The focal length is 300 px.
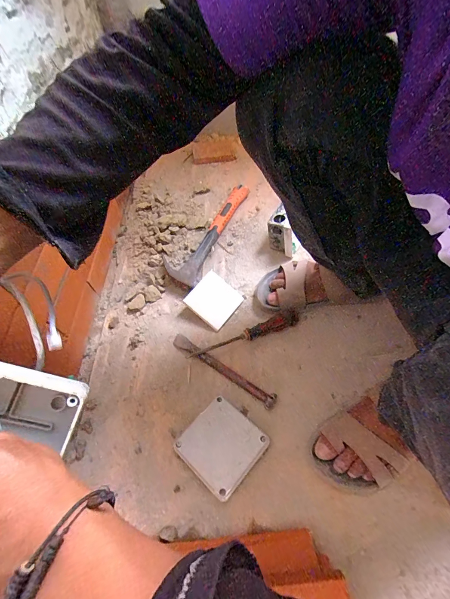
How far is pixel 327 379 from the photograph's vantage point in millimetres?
511

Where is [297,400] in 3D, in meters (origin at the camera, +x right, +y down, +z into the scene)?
(0.120, 0.169, 0.494)

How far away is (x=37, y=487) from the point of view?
0.167 meters

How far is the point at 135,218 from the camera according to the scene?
680 mm

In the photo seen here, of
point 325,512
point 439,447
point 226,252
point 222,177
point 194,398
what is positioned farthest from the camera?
point 222,177

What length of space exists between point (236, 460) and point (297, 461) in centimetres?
9.8

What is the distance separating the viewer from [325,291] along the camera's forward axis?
54.9 centimetres

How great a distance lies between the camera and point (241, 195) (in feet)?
2.337

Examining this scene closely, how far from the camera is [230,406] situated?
1.550ft

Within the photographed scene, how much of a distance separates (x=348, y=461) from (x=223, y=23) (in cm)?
51.3

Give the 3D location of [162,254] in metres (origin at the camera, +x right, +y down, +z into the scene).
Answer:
(-0.133, -0.097, 0.636)

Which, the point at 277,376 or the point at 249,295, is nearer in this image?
the point at 277,376

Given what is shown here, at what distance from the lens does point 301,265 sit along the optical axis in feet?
1.880

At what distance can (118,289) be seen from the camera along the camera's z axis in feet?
1.975

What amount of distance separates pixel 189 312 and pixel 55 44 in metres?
0.507

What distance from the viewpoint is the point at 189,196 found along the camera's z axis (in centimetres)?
74.1

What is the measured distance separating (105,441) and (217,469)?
18.5 centimetres

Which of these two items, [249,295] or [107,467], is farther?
[249,295]

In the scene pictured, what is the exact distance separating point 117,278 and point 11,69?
350 mm

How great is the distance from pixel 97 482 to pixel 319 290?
0.478m

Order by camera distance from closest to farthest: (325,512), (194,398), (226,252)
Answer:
(325,512) < (194,398) < (226,252)

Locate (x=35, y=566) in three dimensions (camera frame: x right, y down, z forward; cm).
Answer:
(-9.2, 13.0, 14.4)

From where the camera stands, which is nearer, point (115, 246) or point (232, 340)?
point (232, 340)
